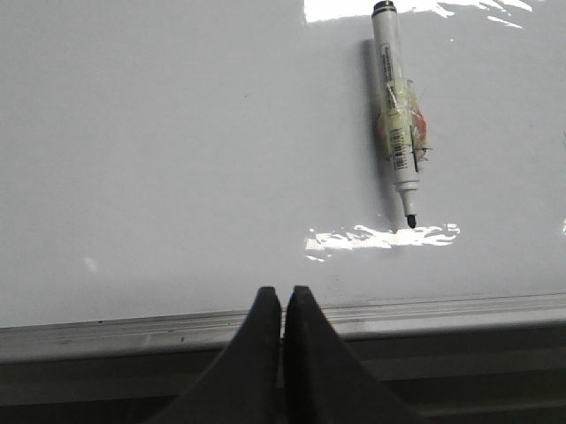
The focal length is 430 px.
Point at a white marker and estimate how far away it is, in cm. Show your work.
Pixel: (395, 110)
Edges: (381, 115), (411, 113)
Size in the image = sqrt((411 - 381)**2 + (115 - 113)**2) = 30 px
Actual size ~ 1.7 cm
Depth = focal length * actual size / size in the image = 430 * 1.7 / 30 = 24.4 cm
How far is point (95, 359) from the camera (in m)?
0.251
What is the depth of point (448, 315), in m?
0.257
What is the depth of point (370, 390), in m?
0.070
